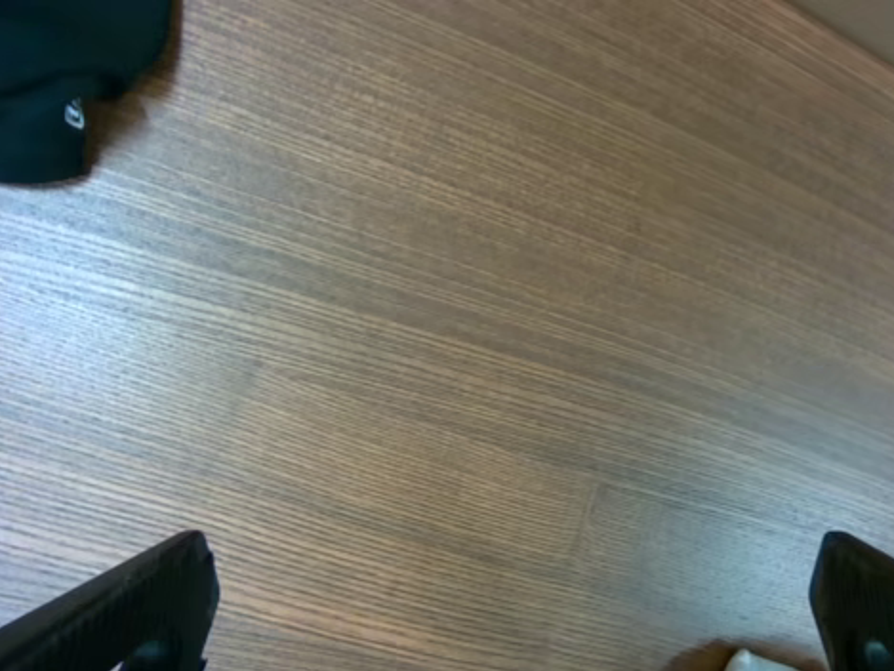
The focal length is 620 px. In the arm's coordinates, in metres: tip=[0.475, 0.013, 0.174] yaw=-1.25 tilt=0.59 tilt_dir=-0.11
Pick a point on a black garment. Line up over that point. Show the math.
Black garment: at (12, 58)
Going straight down, the gripper lands at: (403, 451)
Offset right in the image ≈ -0.146 m
Offset up in the image ≈ 0.144 m
Image right, in the arm's axes = (cos(yaw), sin(yaw)) = (cos(-1.25), sin(-1.25)) = (0.315, -0.949)
Image up, in the arm's axes = (-sin(yaw), cos(yaw)) = (0.949, 0.315)
Move = offset right · image right + offset up · image up = -0.146 · (0.315, -0.949) + 0.144 · (0.949, 0.315) = (0.091, 0.184) m
Goal = tip + move = (0.475, 0.013) + (0.091, 0.184) = (0.566, 0.197) m
Distance to move = √(0.091² + 0.184²) = 0.205 m
Lined up before moving (within 0.02 m)? 0.205 ≥ 0.02, so no
